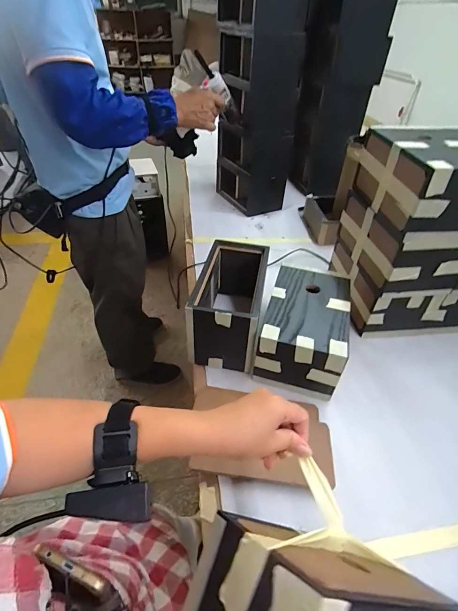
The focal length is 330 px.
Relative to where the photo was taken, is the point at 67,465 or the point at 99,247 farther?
the point at 99,247

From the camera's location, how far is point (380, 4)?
31.14 inches

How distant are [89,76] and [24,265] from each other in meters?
1.620

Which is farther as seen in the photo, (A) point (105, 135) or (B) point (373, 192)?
(A) point (105, 135)

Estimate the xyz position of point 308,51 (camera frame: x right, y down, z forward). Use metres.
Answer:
(0.247, -0.790, 1.020)

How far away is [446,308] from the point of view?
61.9cm

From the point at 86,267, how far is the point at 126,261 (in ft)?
0.389

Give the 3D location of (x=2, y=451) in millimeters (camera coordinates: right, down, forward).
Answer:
(-169, 109, 244)

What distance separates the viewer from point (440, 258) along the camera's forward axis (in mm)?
531

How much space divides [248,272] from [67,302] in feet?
4.525

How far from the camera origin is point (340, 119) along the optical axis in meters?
1.023

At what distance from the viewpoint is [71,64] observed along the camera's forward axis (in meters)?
0.622

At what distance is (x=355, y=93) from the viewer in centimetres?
95.6

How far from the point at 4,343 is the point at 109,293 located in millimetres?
920

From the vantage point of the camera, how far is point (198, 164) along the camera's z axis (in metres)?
1.269

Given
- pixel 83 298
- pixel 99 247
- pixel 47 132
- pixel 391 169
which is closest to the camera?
pixel 391 169

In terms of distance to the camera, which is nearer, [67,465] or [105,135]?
[67,465]

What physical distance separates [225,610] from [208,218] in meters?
0.908

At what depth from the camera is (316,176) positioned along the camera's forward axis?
1.181 metres

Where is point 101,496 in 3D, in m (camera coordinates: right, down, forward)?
(-0.109, 0.163, 0.280)

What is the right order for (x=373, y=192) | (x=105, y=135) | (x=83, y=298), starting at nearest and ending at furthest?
(x=373, y=192), (x=105, y=135), (x=83, y=298)

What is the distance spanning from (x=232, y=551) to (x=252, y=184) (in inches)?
37.92

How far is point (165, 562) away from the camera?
0.471 meters
